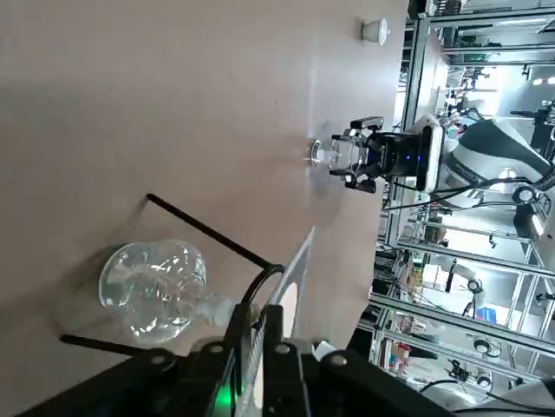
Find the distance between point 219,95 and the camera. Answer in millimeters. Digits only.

334

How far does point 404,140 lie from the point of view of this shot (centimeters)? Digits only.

58.2

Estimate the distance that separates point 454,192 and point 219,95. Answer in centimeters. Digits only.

48.8

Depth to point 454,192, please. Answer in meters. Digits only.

0.623

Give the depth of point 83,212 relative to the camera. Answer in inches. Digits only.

9.0

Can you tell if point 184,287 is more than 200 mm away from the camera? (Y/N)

Y

